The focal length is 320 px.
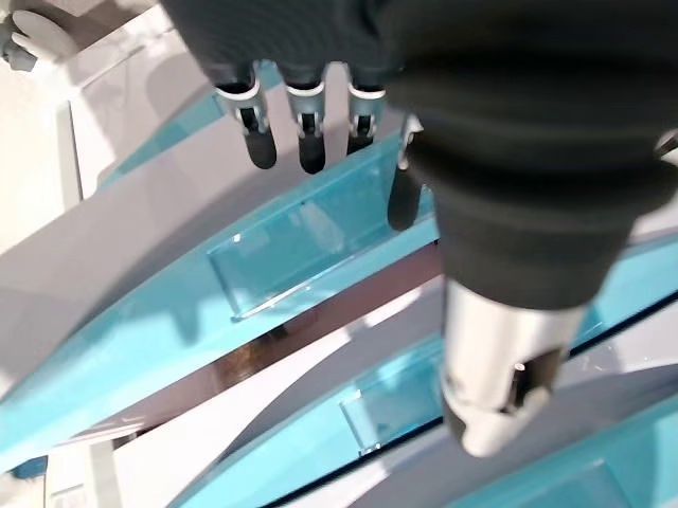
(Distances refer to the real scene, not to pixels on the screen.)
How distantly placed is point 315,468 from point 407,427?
0.138ft

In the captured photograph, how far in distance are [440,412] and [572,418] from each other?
1.80 inches

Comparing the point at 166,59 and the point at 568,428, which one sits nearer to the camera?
the point at 568,428

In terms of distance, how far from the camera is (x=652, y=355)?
120mm

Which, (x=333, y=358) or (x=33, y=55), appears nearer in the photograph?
(x=333, y=358)

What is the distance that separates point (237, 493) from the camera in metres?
0.140

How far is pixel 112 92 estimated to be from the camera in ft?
1.016

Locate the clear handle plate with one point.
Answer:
[307,238]

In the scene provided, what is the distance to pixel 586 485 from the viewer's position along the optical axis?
0.111 m

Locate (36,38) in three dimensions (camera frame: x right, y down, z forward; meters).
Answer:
(-0.364, -0.296, 0.397)

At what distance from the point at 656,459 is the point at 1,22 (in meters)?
0.693

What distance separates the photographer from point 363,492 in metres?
0.128

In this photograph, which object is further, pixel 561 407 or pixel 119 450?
pixel 119 450

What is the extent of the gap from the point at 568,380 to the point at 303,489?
0.112 meters

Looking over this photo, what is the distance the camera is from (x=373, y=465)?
0.130 m

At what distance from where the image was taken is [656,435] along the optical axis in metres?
0.111

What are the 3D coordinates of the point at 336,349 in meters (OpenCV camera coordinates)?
(0.001, 0.033, 0.151)

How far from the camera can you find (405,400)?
5.32 inches
